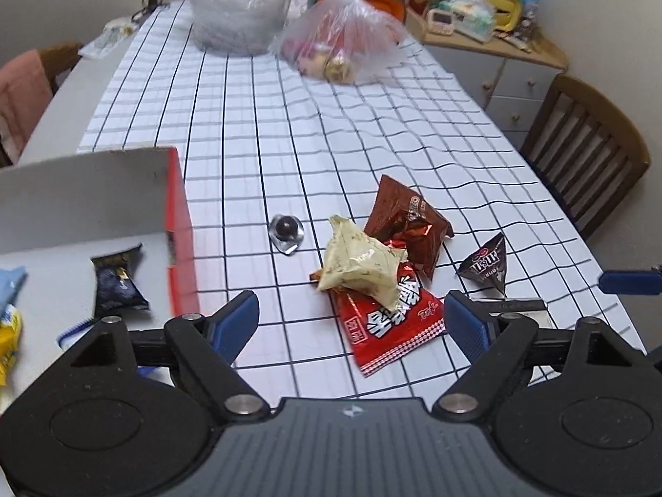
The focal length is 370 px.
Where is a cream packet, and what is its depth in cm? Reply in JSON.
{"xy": [361, 265], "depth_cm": 27.7}
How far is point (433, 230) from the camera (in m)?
0.347
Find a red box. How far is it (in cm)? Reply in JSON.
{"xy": [177, 219], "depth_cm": 24.5}
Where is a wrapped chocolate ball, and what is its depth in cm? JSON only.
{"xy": [285, 227], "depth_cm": 36.6}
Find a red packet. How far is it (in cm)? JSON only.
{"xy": [390, 322], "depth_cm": 29.7}
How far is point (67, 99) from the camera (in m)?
0.463
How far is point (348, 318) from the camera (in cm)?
29.9
